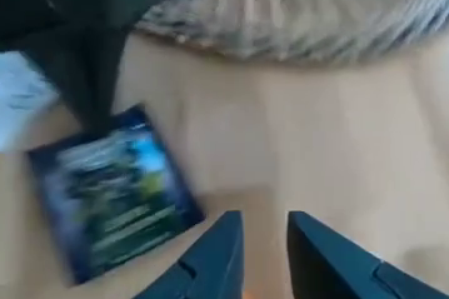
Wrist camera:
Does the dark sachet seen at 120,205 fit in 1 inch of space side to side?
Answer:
nope
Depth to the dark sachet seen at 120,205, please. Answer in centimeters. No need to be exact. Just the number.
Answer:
19
